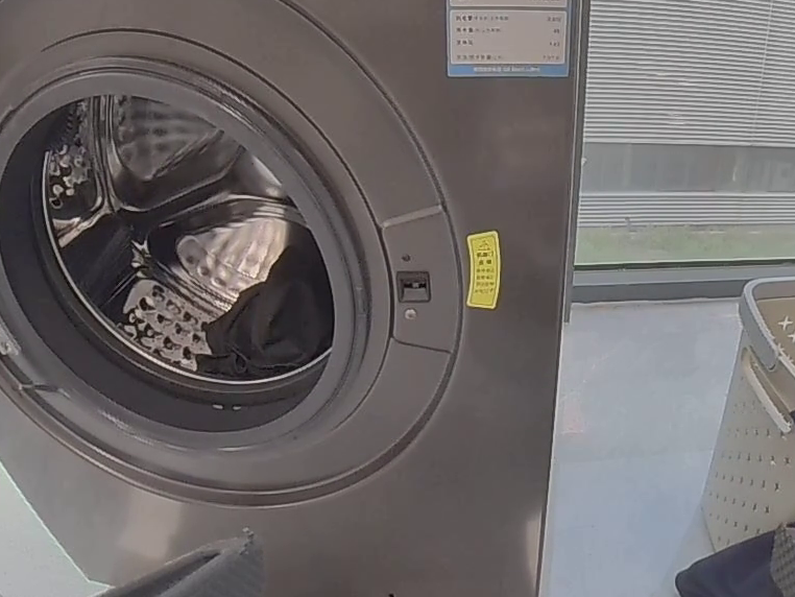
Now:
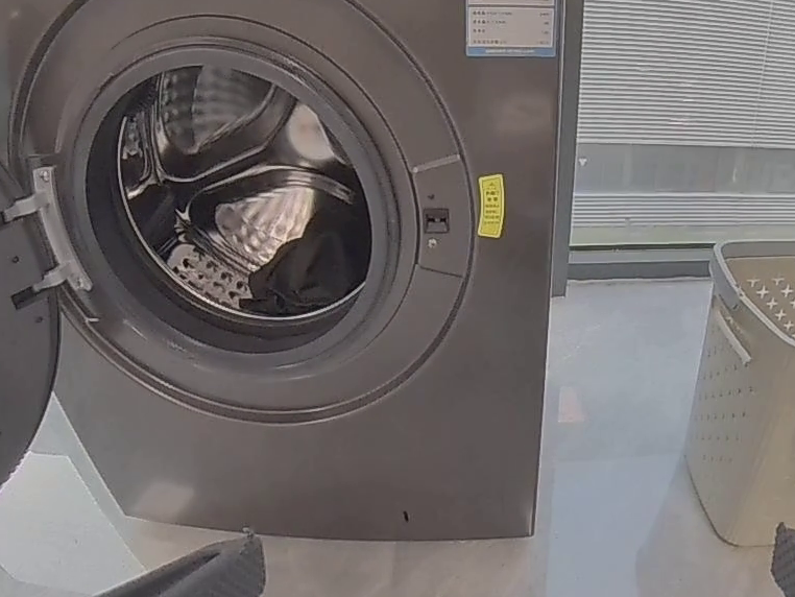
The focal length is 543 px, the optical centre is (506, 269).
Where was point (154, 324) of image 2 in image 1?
[93, 395]
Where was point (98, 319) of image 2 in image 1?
[34, 386]
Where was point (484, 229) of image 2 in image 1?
[476, 294]
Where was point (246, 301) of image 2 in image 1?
[204, 358]
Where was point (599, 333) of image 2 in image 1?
[606, 364]
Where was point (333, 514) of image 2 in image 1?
[311, 591]
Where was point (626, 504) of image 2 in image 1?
[640, 569]
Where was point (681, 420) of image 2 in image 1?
[699, 466]
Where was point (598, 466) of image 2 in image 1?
[608, 523]
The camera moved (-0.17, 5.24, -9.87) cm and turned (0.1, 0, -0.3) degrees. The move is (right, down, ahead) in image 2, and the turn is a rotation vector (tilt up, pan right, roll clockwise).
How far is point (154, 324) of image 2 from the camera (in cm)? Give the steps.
Match in image 1: (93, 395)
Lens distortion: too large to triangulate
Estimated depth ≈ 49.7 cm
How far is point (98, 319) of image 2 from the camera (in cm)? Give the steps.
Match in image 1: (34, 386)
Lens distortion: too large to triangulate
Estimated depth ≈ 49.6 cm
